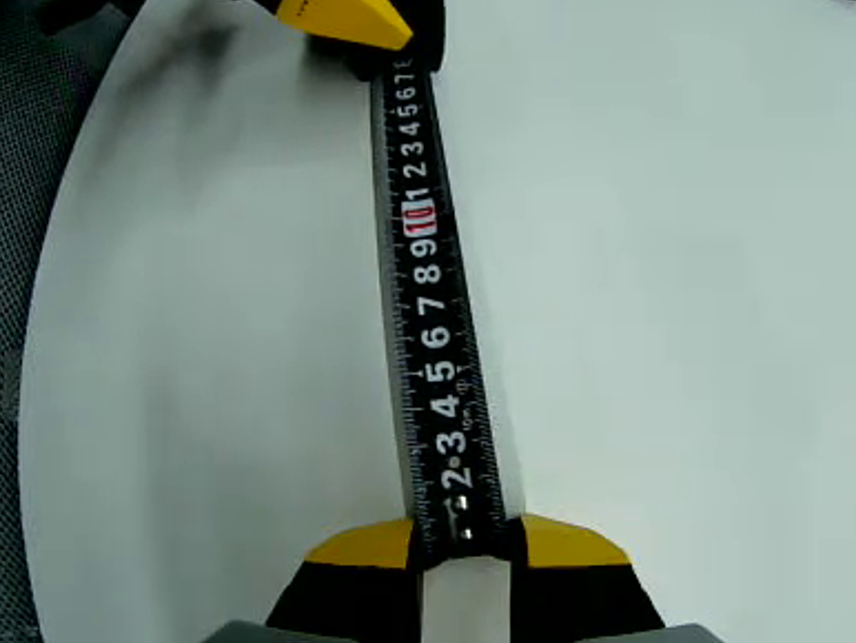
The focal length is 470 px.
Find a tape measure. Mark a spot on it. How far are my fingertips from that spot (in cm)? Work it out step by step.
Where the fingertips would meet: at (480, 498), depth ≈ 12.5 cm
Tape measure: at (442, 404), depth ≈ 11.6 cm
Forward = object depth - fingertip depth = 11.6 - 12.5 = -0.9 cm
Right of the fingertips ≈ -1.0 cm
Down from the fingertips ≈ -3.1 cm
Straight-line distance = sqrt(forward^2 + right^2 + down^2) = sqrt((-0.9)^2 + (-1.0)^2 + (-3.1)^2) = 3.4 cm
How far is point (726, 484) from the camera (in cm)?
12.7
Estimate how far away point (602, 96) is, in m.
0.18
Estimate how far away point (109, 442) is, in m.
0.13
